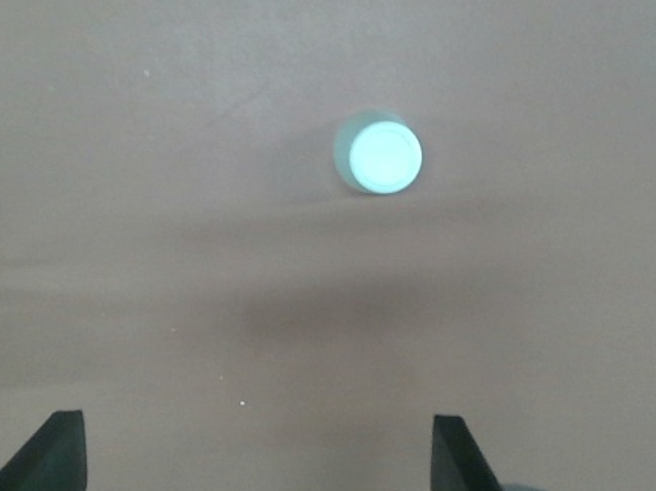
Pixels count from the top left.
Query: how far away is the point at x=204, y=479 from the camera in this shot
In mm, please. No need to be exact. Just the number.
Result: 600
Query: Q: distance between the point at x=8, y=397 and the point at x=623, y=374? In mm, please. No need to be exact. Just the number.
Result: 605
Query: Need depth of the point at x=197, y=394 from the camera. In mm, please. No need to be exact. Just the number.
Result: 580
